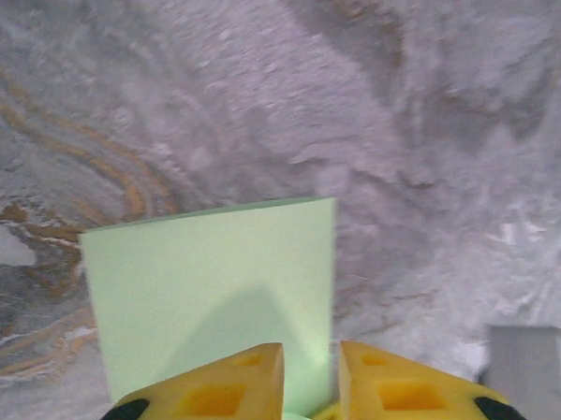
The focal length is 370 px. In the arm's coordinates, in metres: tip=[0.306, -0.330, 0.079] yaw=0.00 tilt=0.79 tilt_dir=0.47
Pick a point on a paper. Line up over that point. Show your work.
Paper: at (206, 280)
Where the gripper would land: (200, 302)
Gap right in the picture ~ 0.003 m
Gap up in the picture ~ 0.008 m
Picture right, in the arm's axes = (cos(yaw), sin(yaw)) = (cos(0.00), sin(0.00)) = (1.000, 0.000)
Picture up, in the arm's axes = (-sin(yaw), cos(yaw)) = (0.000, 1.000)
Move = gap right * picture right + gap up * picture up = 0.003 * (1.000, 0.000) + 0.008 * (0.000, 1.000) = (0.003, 0.008) m
Target = tip + move = (0.306, -0.330) + (0.003, 0.008) = (0.309, -0.322) m
Length of the move = sqrt(0.003**2 + 0.008**2) = 0.009 m
Already lined up (within 0.02 m)? 0.009 < 0.02, so yes
